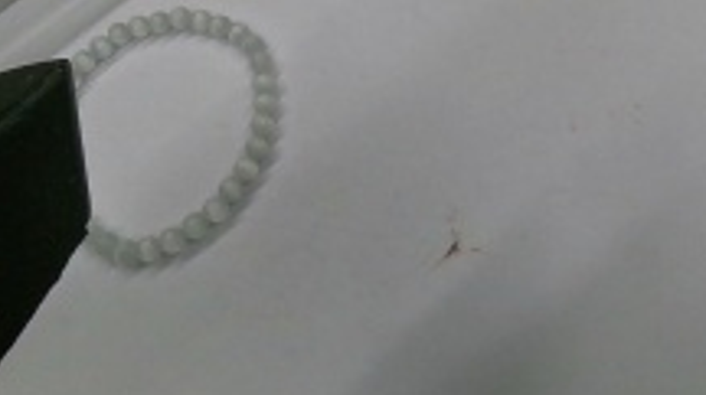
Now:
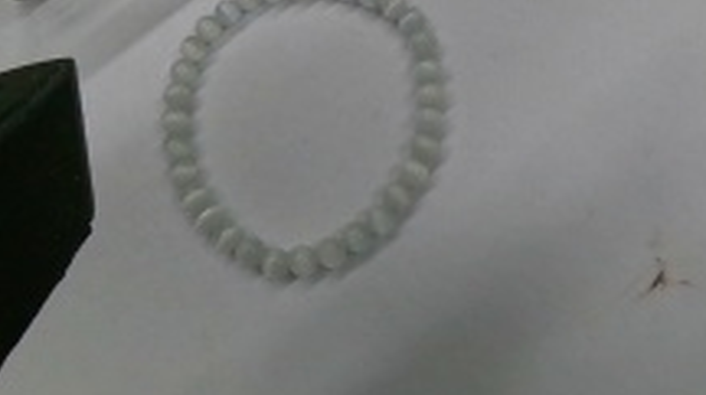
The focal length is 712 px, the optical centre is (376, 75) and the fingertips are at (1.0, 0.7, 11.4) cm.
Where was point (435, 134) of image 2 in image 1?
[268, 137]
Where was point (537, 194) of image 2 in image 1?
[353, 182]
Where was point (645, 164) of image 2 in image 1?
[448, 153]
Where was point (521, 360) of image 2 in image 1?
[333, 324]
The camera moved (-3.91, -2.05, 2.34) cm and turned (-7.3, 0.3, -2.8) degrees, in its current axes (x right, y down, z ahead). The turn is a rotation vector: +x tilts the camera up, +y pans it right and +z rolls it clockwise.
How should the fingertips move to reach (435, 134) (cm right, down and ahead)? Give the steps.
In image 1: (268, 137)
Lens distortion: small
With the camera's turn undone = (268, 137) rotated by (7.3, -0.3, 2.8) degrees = (264, 41)
Shift in x = 264 - 435 = -171 px
Pixels from centre = 264 - 376 = -112 px
Depth = (focal length · move right - pixels from centre · move ahead) / shift = (712 · (-3.91) - (-112) · 2.34) / (-171) = (-2783.92 - (-262.08)) / (-171) = -2521.84 / (-171) = 14.7 cm
Right of the camera = (x - centre x) · depth / focal length = (435 - 376) · 14.7 / 712 = 1.2 cm
Down from the camera = (y - centre y) · depth / focal length = (134 - 75) · 14.7 / 712 = 1.2 cm
Offset = (right, down, depth) - fingertips = (1.2, 1.2, 14.7) - (1.0, 0.7, 11.4) = (0.2, 0.5, 3.3) cm
Between the fingers? no
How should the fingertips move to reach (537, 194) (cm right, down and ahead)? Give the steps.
In image 1: (353, 182)
Lens distortion: small
With the camera's turn undone = (353, 182) rotated by (7.3, -0.3, 2.8) degrees = (347, 89)
Shift in x = 347 - 537 = -190 px
Pixels from centre = 347 - 376 = -29 px
Depth = (focal length · move right - pixels from centre · move ahead) / shift = (712 · (-3.91) - (-29) · 2.34) / (-190) = (-2783.92 - (-67.86)) / (-190) = -2716.06 / (-190) = 14.3 cm
Right of the camera = (x - centre x) · depth / focal length = (537 - 376) · 14.3 / 712 = 3.2 cm
Down from the camera = (y - centre y) · depth / focal length = (194 - 75) · 14.3 / 712 = 2.4 cm
Offset = (right, down, depth) - fingertips = (3.2, 2.4, 14.3) - (1.0, 0.7, 11.4) = (2.2, 1.7, 2.9) cm
Between the fingers? no
